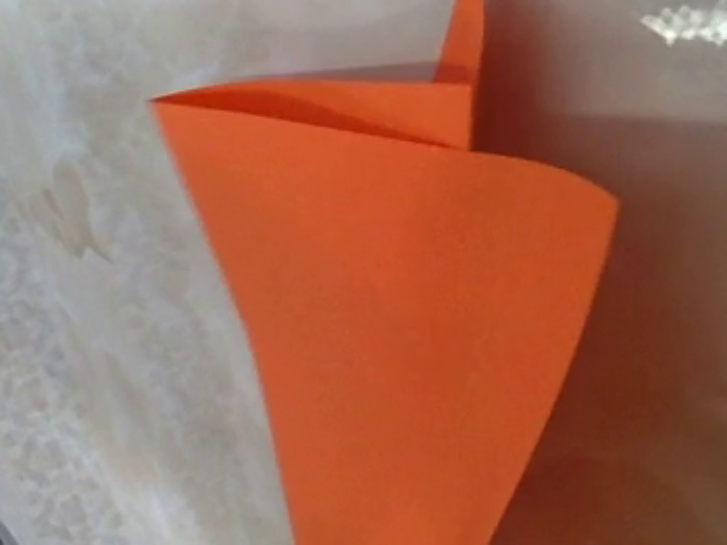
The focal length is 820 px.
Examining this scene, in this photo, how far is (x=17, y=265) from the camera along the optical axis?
0.994 feet

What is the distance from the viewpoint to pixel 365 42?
10.3cm

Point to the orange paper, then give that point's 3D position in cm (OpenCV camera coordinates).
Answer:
[409, 348], at (0.6, 1.0, 10.9)

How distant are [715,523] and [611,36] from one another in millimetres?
50

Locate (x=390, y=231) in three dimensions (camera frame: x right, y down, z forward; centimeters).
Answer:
(0.4, -0.5, 10.3)

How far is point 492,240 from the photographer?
89mm

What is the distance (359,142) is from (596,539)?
0.186ft

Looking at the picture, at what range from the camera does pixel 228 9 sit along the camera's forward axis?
0.128 metres

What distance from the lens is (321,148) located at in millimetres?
107

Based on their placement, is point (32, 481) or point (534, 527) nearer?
point (534, 527)

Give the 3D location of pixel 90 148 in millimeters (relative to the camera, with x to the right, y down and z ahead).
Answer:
(-63, -29, 199)

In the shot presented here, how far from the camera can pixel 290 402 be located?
13.9 cm

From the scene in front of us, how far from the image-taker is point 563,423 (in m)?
0.096

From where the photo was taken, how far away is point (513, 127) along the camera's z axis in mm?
88

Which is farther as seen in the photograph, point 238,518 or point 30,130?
point 30,130

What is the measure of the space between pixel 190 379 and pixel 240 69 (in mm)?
90

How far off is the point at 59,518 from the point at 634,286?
410mm

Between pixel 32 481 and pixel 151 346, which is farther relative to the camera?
pixel 32 481
